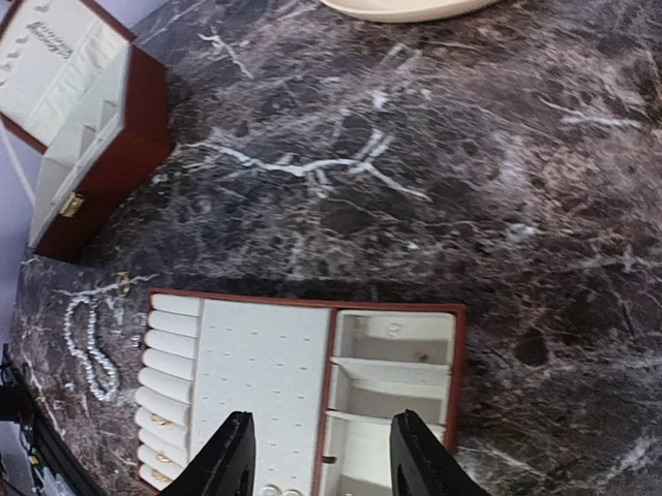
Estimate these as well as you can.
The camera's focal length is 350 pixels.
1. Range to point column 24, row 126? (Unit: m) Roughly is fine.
0.38 meters
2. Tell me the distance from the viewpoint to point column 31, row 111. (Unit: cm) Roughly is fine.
36 centimeters
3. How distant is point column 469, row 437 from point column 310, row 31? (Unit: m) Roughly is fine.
0.31 meters
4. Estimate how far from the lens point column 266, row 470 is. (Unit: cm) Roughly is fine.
16 centimeters
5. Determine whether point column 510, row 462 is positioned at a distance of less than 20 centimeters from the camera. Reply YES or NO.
YES
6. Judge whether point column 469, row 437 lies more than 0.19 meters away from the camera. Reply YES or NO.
NO
